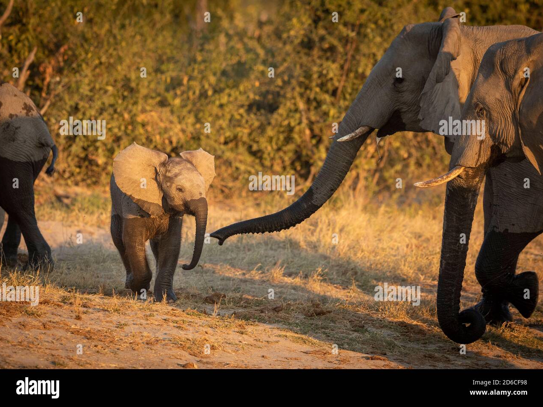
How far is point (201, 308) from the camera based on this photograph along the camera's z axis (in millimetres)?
13328

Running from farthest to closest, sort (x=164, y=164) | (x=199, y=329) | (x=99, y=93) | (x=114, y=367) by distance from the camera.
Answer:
(x=99, y=93)
(x=164, y=164)
(x=199, y=329)
(x=114, y=367)

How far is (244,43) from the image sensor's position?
1023 inches

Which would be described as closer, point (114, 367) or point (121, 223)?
point (114, 367)

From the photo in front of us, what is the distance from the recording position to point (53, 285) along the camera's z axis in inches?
538

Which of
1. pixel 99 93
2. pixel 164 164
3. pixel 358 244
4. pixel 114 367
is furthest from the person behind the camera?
pixel 99 93

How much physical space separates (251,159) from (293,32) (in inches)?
96.0

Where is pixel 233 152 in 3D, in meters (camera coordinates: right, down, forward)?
(-0.67, -0.90, 25.48)

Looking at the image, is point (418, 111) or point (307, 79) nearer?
point (418, 111)

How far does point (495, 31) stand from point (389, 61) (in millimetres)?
1008

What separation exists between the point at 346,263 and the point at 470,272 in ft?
5.46

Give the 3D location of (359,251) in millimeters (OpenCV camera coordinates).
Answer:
(1162, 637, 18906)

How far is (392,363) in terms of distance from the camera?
10828 millimetres

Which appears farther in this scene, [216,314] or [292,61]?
[292,61]

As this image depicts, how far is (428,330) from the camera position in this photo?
13.0 metres

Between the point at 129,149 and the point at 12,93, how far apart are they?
241 centimetres

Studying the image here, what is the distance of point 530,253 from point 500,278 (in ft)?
26.3

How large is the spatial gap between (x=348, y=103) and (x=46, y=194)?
559 cm

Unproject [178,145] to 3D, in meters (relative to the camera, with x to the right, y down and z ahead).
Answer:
(-1.63, -1.01, 25.13)

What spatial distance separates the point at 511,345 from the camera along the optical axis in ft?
41.2

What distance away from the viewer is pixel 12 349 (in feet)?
31.0

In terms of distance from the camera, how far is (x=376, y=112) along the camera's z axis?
13.1m

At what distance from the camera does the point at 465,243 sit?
36.3 feet
